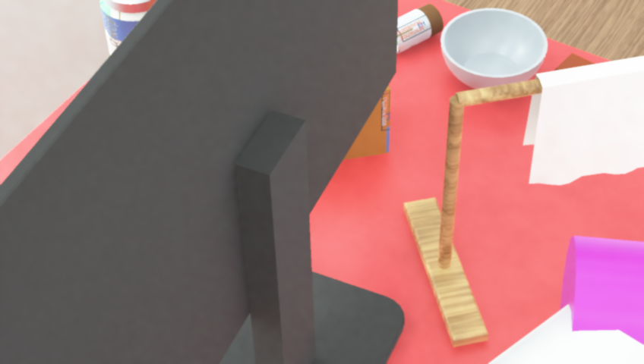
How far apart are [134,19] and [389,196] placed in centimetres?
29.1

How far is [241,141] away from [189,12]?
0.472 feet

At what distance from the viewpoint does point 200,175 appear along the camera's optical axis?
764 millimetres

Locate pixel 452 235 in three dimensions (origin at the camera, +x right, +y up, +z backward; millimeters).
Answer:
(110, -45, -1057)

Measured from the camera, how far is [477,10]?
1279mm

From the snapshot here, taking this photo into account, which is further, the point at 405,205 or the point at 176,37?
the point at 405,205

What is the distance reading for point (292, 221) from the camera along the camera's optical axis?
871 mm

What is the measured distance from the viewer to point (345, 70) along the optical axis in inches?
38.09

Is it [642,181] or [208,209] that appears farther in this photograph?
[642,181]

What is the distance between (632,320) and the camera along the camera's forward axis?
633mm

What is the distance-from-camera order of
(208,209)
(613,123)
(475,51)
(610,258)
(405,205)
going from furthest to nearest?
(475,51) > (405,205) > (613,123) > (208,209) > (610,258)

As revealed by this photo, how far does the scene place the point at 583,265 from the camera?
64.7 centimetres

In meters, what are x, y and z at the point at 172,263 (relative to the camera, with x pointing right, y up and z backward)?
(-0.091, -0.050, -0.763)

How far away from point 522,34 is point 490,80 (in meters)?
0.093

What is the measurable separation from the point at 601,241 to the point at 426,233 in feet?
1.487

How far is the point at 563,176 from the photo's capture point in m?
1.017

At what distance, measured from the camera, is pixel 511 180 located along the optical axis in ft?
3.852
